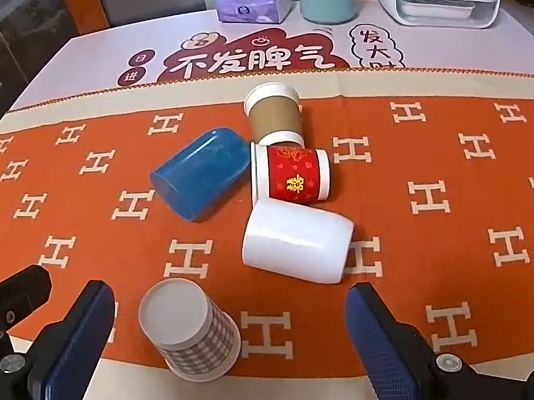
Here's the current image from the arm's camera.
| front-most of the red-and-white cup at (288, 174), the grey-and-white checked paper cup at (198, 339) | the grey-and-white checked paper cup |
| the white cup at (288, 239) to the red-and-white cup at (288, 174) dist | 7.6 cm |
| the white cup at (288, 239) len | 9.3 cm |
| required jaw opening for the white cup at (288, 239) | 6.6 cm |
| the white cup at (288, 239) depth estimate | 32.4 cm |
